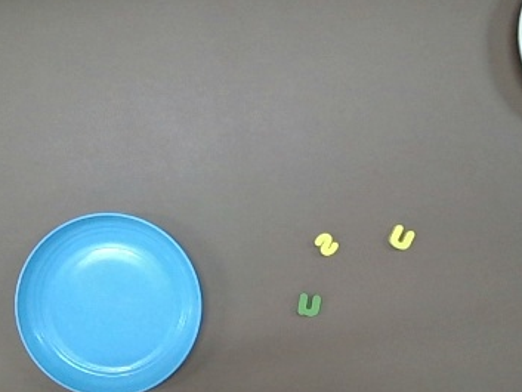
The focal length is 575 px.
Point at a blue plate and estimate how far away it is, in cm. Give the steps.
Location: (107, 305)
Endpoints: (15, 305), (201, 305)
Apparent size = 201 − 15 = 186 px
Real size ≈ 19.9 cm
Depth = focal length × real size ÷ apparent size = 575 × 19.9 ÷ 186 = 61.5 cm
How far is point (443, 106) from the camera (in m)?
0.628
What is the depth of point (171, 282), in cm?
62.5
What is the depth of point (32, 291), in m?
0.617
